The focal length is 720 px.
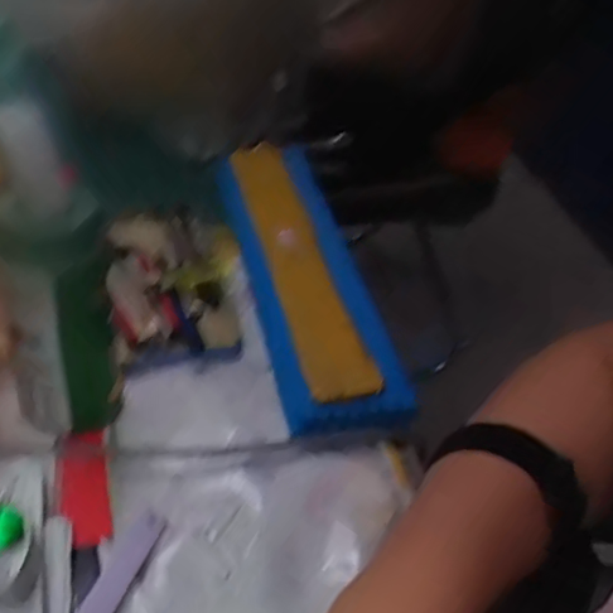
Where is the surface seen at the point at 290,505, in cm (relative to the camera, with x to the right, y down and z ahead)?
(-0.9, 11.6, 41.3)

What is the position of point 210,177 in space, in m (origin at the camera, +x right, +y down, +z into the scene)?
(-0.091, -0.121, 0.686)

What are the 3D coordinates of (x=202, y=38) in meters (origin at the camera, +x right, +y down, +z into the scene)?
(-0.087, -0.221, 0.613)

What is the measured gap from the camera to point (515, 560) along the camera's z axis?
31.5cm

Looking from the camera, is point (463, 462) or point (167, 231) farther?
point (167, 231)

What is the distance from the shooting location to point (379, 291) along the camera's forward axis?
1.528 metres

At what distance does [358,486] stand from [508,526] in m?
0.128

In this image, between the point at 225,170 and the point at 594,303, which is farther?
the point at 594,303

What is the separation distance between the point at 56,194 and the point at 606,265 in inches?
43.49

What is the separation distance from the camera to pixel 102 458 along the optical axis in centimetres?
43.2

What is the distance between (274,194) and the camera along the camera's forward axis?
619 millimetres

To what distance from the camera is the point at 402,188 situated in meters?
1.165

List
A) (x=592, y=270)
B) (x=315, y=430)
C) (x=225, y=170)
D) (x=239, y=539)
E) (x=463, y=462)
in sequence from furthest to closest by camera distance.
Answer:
(x=592, y=270), (x=225, y=170), (x=315, y=430), (x=239, y=539), (x=463, y=462)

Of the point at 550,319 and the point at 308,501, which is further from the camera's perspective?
the point at 550,319

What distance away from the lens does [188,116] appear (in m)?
0.659

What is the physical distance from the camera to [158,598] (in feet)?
1.194

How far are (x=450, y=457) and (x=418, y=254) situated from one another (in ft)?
3.232

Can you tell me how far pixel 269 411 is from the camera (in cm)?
46.9

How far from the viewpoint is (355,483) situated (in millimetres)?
434

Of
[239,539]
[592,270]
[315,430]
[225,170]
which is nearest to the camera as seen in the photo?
[239,539]

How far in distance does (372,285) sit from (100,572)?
118.4cm

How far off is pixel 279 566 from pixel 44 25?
65.5cm
